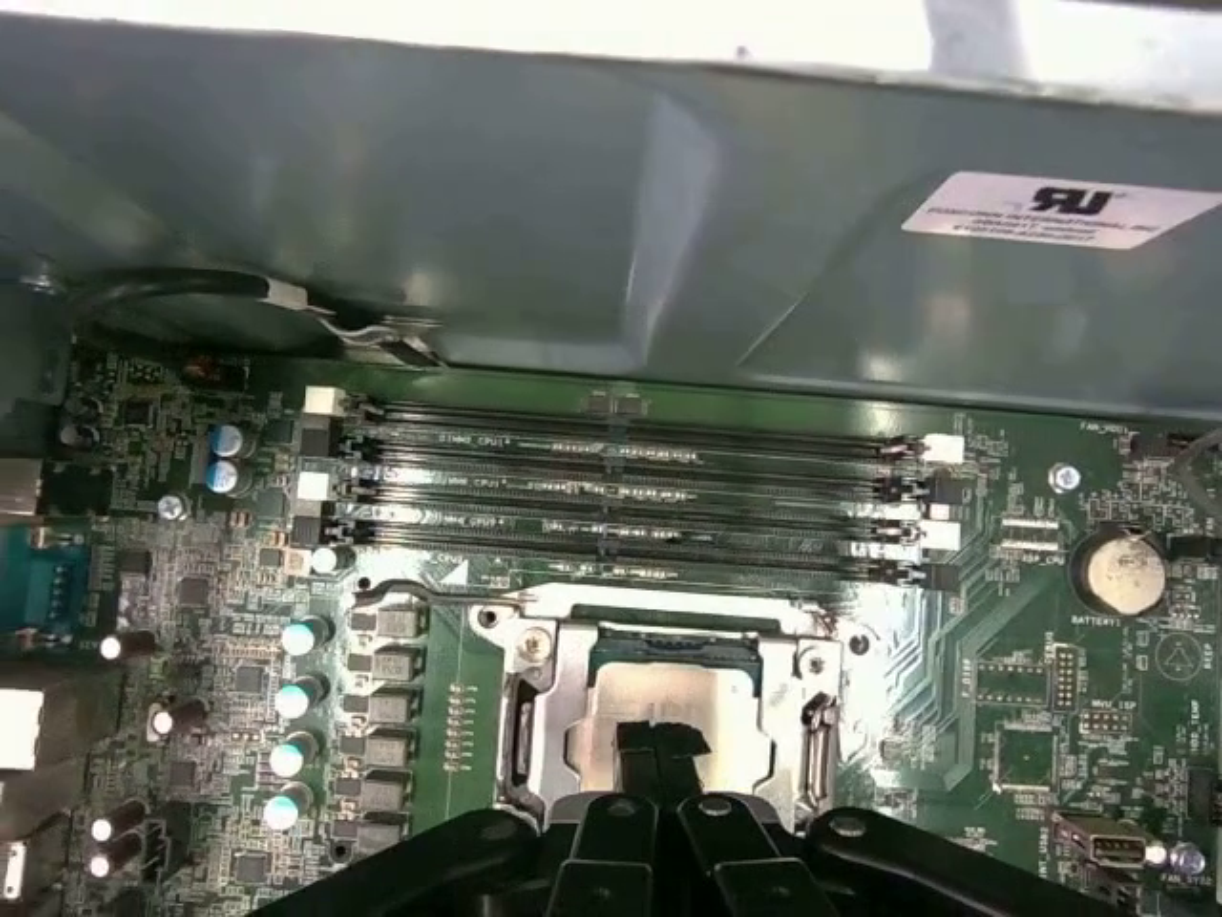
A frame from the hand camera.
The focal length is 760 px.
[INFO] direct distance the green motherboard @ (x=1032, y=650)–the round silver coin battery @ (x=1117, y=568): 2.9 cm
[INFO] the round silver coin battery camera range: 18.9 cm
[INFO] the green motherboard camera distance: 19.3 cm
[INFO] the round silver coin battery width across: 2.0 cm
